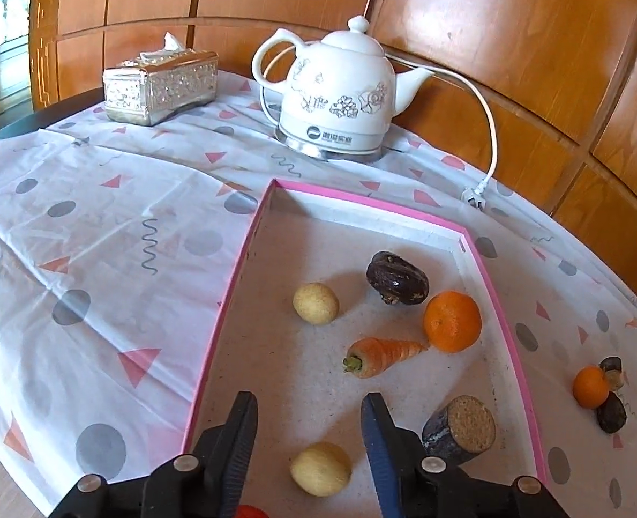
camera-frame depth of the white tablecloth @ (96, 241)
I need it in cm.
about 22.1 cm

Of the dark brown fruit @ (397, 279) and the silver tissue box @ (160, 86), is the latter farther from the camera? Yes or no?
yes

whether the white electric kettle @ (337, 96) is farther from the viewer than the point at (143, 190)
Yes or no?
yes

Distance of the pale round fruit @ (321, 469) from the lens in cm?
about 11.8 cm

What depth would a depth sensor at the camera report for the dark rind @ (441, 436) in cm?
about 14.2 cm

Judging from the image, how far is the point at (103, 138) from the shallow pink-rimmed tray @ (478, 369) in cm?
about 51.3 cm

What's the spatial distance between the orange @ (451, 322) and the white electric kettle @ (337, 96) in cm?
about 28.9 cm

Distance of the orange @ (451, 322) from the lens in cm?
about 19.1 cm

